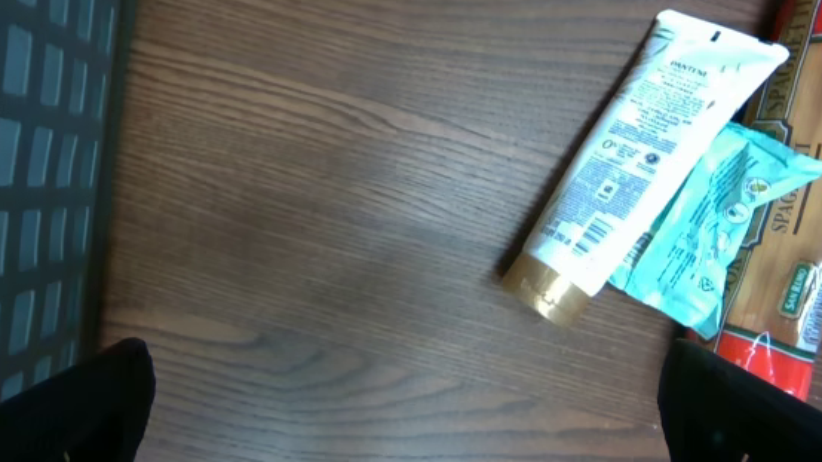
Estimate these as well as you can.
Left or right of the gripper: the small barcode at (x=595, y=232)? Right, judging by the image.
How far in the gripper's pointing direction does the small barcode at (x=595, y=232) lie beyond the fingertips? Around 16.4 centimeters forward.
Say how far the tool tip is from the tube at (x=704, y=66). Close to 28.9 centimeters.
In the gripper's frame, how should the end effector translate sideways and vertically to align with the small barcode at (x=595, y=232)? Move 11.2 centimeters right and 6.6 centimeters down.
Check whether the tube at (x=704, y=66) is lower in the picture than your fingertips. No.
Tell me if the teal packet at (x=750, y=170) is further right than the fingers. Yes.
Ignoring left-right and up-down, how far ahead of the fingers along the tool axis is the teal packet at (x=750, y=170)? Roughly 18.6 centimeters ahead of the tips.
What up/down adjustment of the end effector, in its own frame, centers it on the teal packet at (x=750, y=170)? Move the gripper 3.6 centimeters down.
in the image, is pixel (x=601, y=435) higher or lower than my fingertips Pixel (x=601, y=435) is lower in the image.
